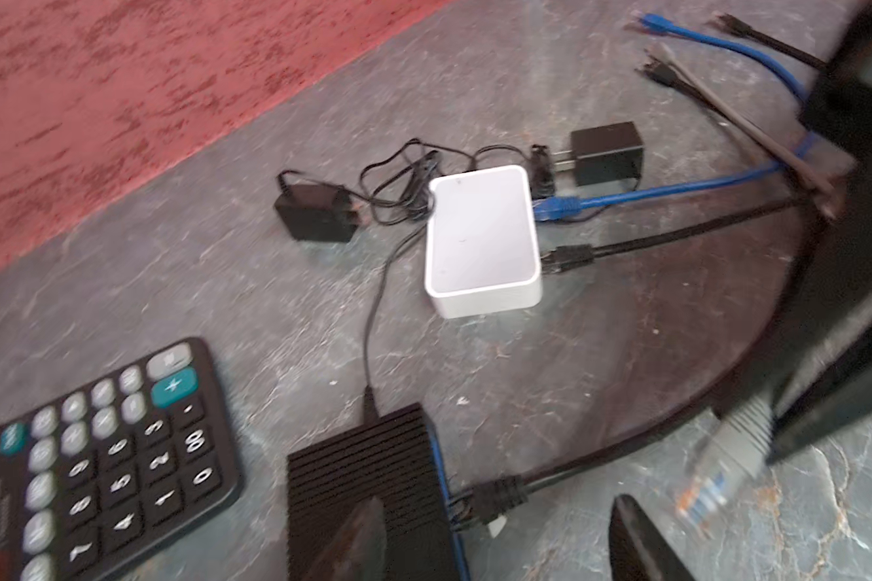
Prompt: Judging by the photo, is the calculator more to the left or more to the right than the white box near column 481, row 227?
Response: left

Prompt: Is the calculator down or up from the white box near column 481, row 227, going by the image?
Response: down

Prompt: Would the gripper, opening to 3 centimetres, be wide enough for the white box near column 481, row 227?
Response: no

